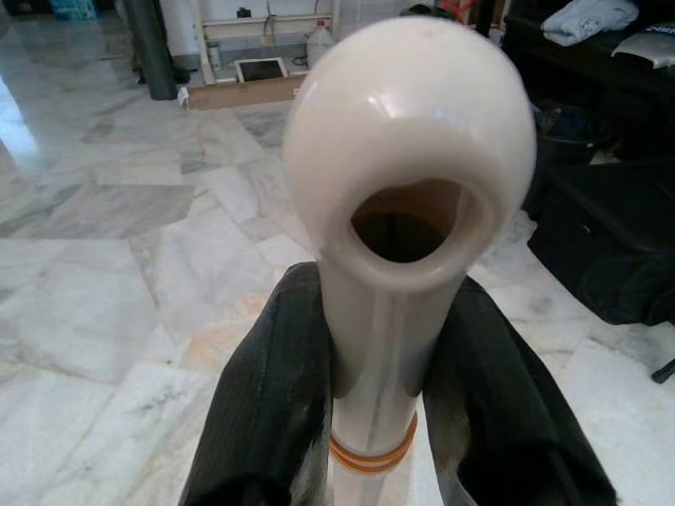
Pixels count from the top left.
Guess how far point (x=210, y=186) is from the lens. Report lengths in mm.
Maybe 1429 mm.
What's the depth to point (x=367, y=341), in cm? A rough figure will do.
The depth is 7 cm.
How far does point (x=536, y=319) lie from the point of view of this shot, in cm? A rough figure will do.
102 cm, roughly.
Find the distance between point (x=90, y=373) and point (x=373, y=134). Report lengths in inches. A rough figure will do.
About 41 in apart.
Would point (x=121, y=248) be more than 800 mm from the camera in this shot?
yep
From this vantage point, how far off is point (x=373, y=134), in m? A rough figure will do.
The depth is 0.07 m.
